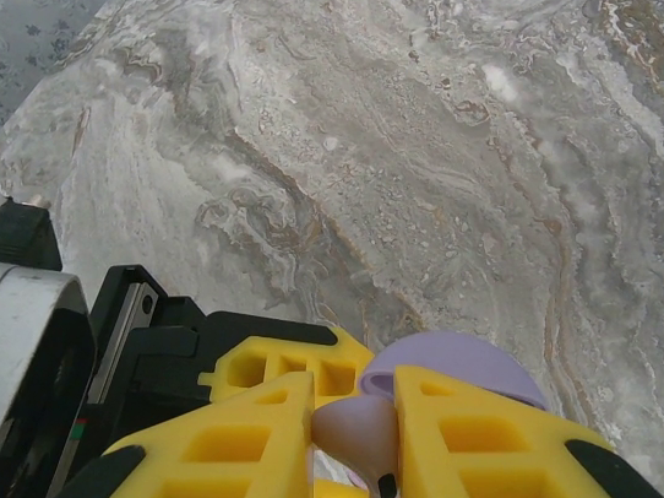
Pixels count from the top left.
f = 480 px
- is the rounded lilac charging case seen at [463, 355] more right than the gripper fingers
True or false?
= true
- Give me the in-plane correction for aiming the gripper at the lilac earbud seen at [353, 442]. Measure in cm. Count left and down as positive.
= [+0.0, +0.2]
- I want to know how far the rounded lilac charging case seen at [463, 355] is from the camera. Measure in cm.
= 12.0
